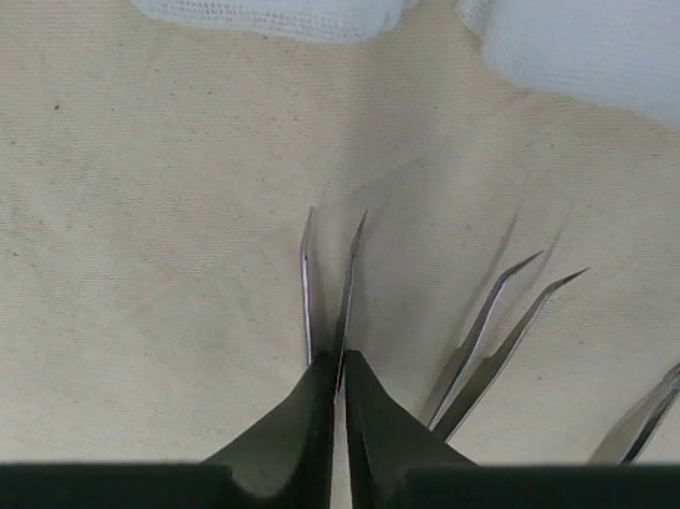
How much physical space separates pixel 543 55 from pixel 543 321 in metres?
0.069

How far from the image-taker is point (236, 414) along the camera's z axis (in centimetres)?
15.7

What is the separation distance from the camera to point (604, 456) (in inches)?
6.62

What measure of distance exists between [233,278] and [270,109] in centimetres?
4.1

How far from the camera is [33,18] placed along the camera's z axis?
106 millimetres

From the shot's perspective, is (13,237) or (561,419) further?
(561,419)

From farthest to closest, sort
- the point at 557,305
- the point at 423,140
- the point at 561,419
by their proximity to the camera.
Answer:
the point at 561,419 > the point at 557,305 > the point at 423,140

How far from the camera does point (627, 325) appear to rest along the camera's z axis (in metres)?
0.143

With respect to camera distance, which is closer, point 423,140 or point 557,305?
point 423,140

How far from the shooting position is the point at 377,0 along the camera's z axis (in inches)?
3.48

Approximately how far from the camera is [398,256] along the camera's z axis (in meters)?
0.132

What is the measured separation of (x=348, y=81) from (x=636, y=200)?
0.069 meters

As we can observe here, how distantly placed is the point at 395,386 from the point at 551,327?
43mm

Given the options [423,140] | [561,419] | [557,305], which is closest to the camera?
[423,140]

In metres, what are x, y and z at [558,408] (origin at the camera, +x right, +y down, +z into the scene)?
(0.062, 0.044, 0.158)

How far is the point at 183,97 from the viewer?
11.3 centimetres

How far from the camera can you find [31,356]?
0.146 metres

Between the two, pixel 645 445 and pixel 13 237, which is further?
pixel 645 445

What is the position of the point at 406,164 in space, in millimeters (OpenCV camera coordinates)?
(14, -19, 121)

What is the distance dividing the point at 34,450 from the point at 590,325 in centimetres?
16.0

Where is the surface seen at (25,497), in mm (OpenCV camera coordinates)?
(-19, 14, 33)

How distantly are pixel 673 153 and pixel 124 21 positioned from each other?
0.371ft

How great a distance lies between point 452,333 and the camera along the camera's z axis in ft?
0.472
